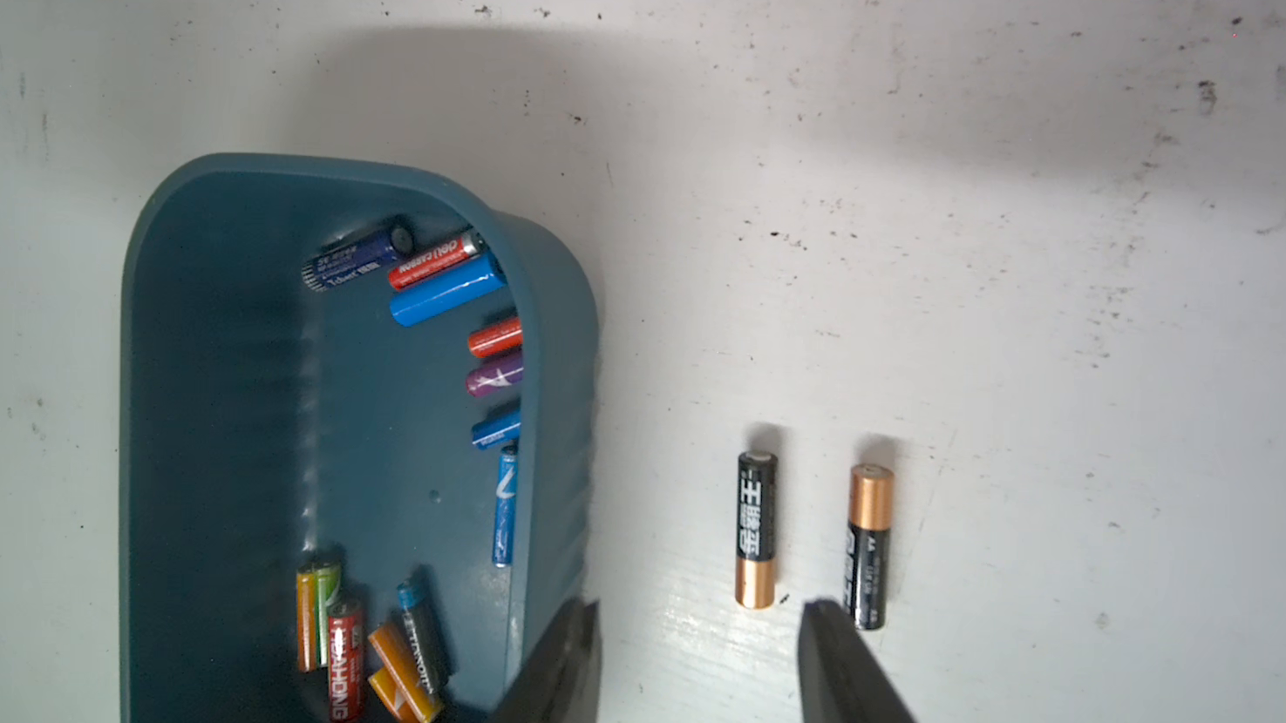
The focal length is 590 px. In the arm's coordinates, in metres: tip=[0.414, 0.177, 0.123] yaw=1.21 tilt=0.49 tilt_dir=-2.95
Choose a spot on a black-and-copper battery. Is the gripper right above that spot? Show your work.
Black-and-copper battery: pixel (756, 467)
Going straight down, the gripper lands at: (777, 439)
Gap right in the image: about -0.006 m
Gap up in the image: about -0.008 m
Image right, in the arm's axes = (cos(yaw), sin(yaw)) = (cos(1.21), sin(1.21)) = (0.353, 0.936)
Image up, in the arm's axes = (-sin(yaw), cos(yaw)) = (-0.936, 0.353)
Move = gap right * image right + gap up * image up = -0.006 * (0.353, 0.936) + (-0.008) * (-0.936, 0.353) = (0.005, -0.008) m
New position = tip + move = (0.414, 0.177) + (0.005, -0.008) = (0.419, 0.169) m
Length of the move = sqrt(0.005^2 + (-0.008)^2) = 0.009 m
Lined up (within 0.02 m)? 0.009 < 0.02, so yes
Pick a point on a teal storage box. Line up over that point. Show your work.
Teal storage box: pixel (296, 413)
Going straight down, the gripper lands at: (777, 439)
Gap right in the image: about -0.210 m
Gap up in the image: about -0.005 m (measured in the arm's xy plane; from this camera angle, the point appears above the landing spot)
Image right, in the arm's axes = (cos(yaw), sin(yaw)) = (cos(1.21), sin(1.21)) = (0.353, 0.936)
Image up, in the arm's axes = (-sin(yaw), cos(yaw)) = (-0.936, 0.353)
Move = gap right * image right + gap up * image up = -0.210 * (0.353, 0.936) + (-0.005) * (-0.936, 0.353) = (-0.069, -0.198) m
New position = tip + move = (0.414, 0.177) + (-0.069, -0.198) = (0.345, -0.021) m
Length of the move = sqrt((-0.069)^2 + (-0.198)^2) = 0.210 m
Lined up to begin with (within 0.02 m)? 0.210 >= 0.02, so no
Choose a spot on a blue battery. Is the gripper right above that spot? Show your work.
Blue battery: pixel (471, 278)
Going straight down, the gripper lands at: (777, 439)
Gap right in the image: about -0.114 m
Gap up in the image: about 0.051 m
Image right, in the arm's axes = (cos(yaw), sin(yaw)) = (cos(1.21), sin(1.21)) = (0.353, 0.936)
Image up, in the arm's axes = (-sin(yaw), cos(yaw)) = (-0.936, 0.353)
Move = gap right * image right + gap up * image up = -0.114 * (0.353, 0.936) + 0.051 * (-0.936, 0.353) = (-0.088, -0.089) m
New position = tip + move = (0.414, 0.177) + (-0.088, -0.089) = (0.326, 0.088) m
Length of the move = sqrt((-0.088)^2 + (-0.089)^2) = 0.125 m
Lined up (within 0.02 m)? 0.125 >= 0.02, so no
